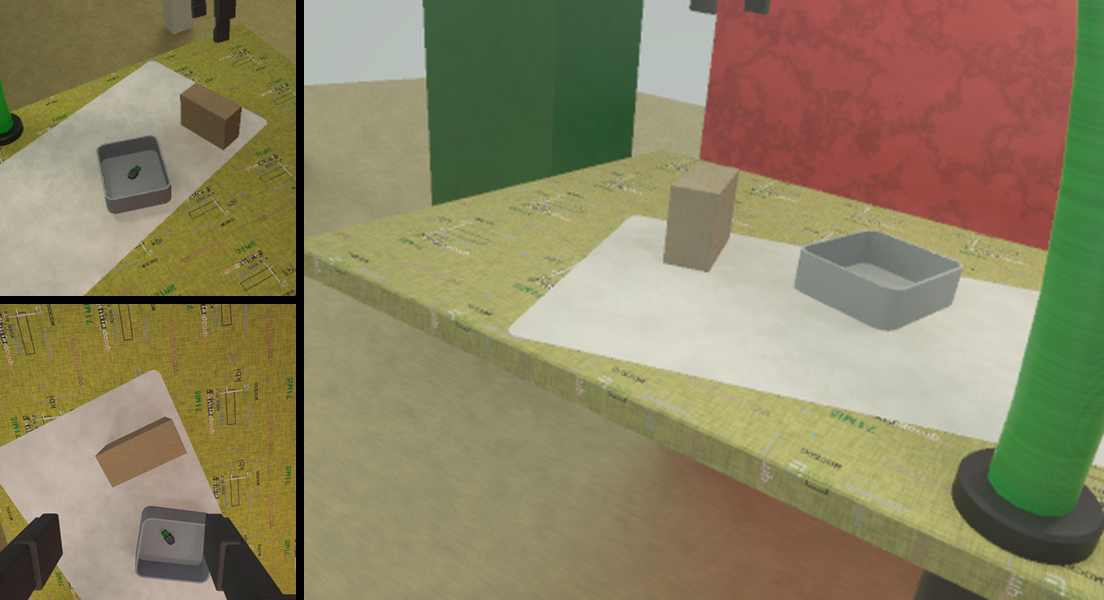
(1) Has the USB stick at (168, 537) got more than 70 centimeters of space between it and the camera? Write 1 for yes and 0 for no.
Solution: 0
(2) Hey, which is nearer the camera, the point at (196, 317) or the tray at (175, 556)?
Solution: point at (196, 317)
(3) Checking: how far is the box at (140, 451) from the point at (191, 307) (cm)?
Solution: 25
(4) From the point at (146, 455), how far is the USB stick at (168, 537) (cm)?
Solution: 21
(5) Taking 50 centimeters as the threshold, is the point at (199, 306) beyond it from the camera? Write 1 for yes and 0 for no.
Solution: 0
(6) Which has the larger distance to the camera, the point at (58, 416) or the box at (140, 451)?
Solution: point at (58, 416)
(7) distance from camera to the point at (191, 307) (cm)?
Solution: 32
